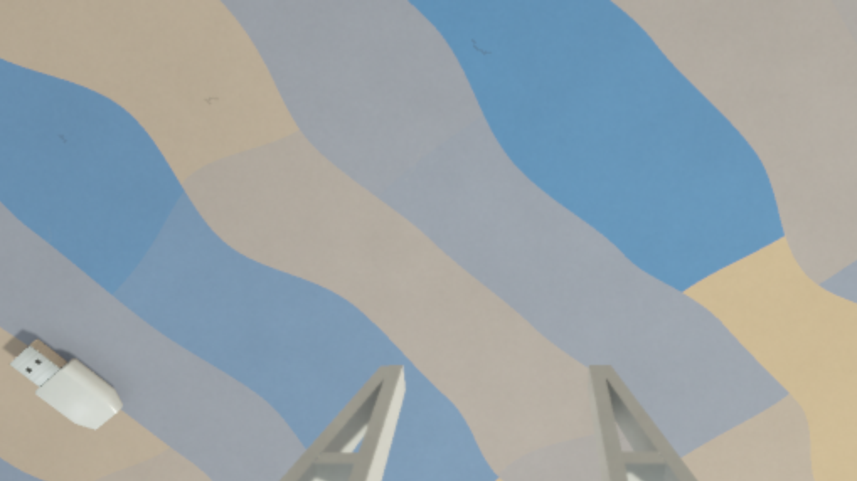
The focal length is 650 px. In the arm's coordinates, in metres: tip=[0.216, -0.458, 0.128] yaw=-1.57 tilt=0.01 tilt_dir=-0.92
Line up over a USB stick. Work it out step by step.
USB stick: at (68, 385)
Going straight down, the gripper lands at: (505, 191)
Gap right in the picture ≈ -0.149 m
Gap up in the picture ≈ -0.066 m
Picture right, in the arm's axes = (cos(yaw), sin(yaw)) = (cos(-1.57), sin(-1.57)) = (0.001, -1.000)
Picture up, in the arm's axes = (-sin(yaw), cos(yaw)) = (1.000, 0.001)
Move = gap right × picture right + gap up × picture up = -0.149 × (0.001, -1.000) + (-0.066) × (1.000, 0.001) = (-0.066, 0.149) m
New position = tip + move = (0.216, -0.458) + (-0.066, 0.149) = (0.150, -0.309) m
Distance to move = √((-0.066)² + 0.149²) = 0.163 m
Already lined up (within 0.02 m)? 0.163 ≥ 0.02, so no
